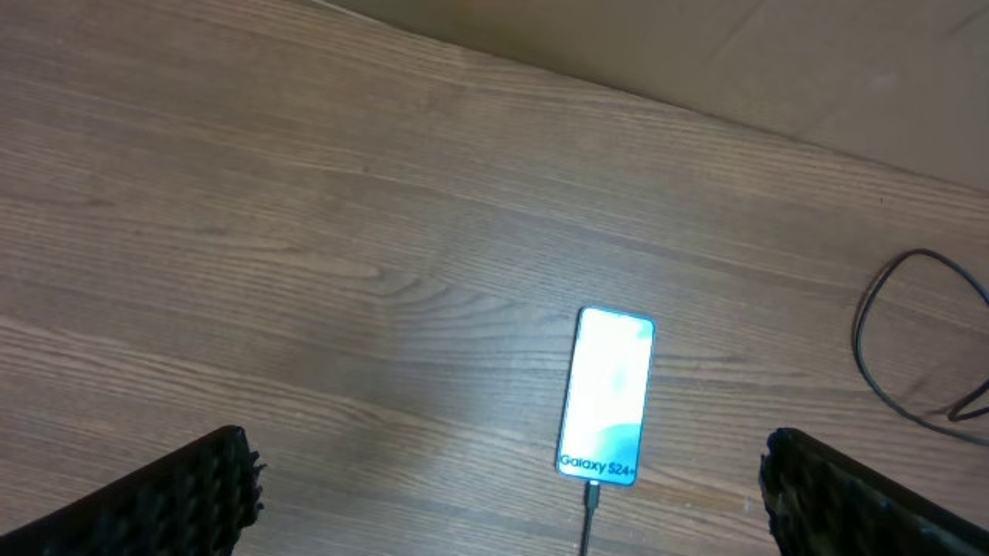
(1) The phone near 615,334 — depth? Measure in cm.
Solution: 48.6cm.
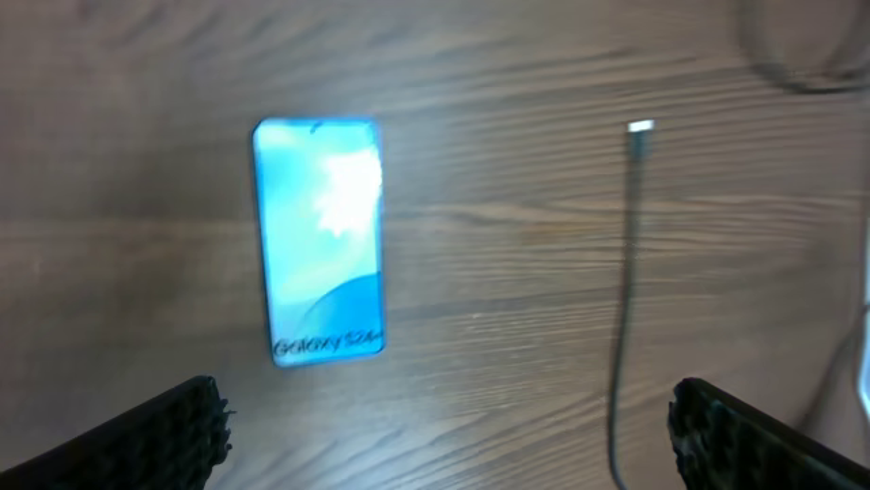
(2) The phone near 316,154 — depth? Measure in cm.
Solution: 28.2cm.
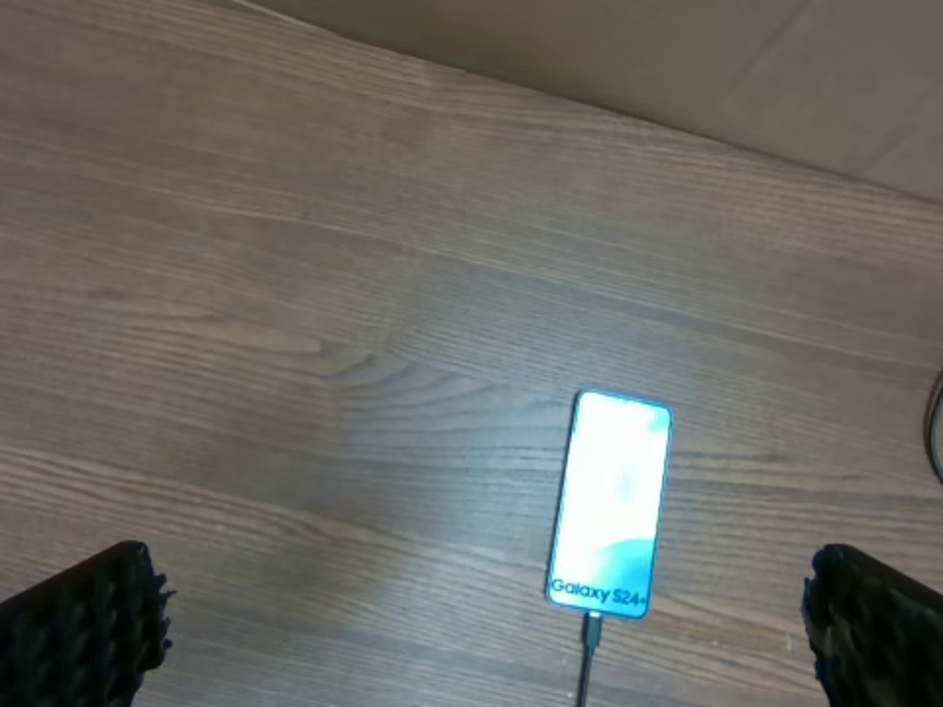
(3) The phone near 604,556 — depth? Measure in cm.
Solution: 46.5cm.
